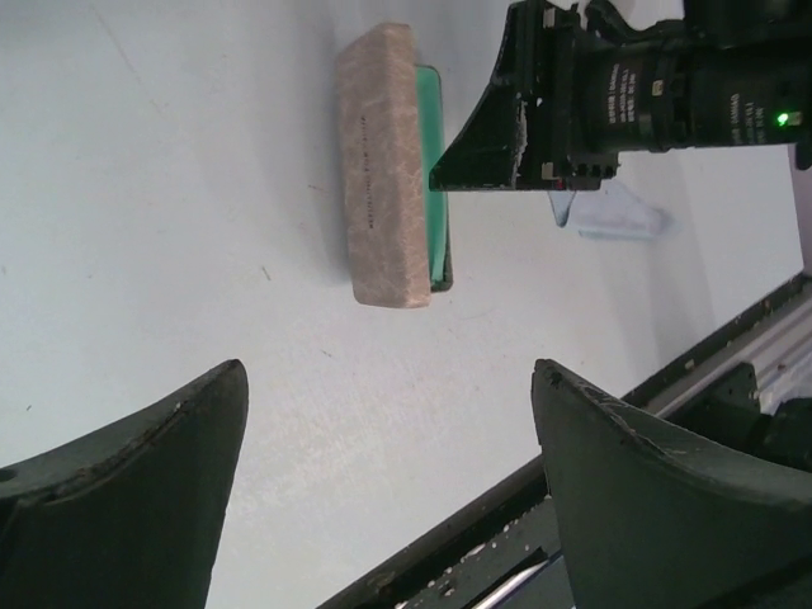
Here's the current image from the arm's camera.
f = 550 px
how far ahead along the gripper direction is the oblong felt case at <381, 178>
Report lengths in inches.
7.1
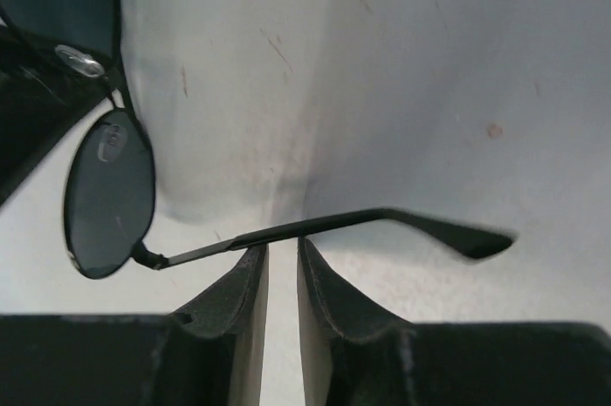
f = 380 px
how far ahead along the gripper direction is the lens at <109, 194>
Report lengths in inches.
0.5
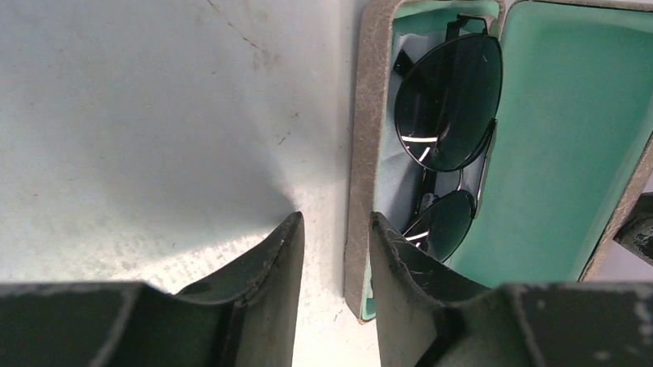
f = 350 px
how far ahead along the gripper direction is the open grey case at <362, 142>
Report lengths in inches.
0.7
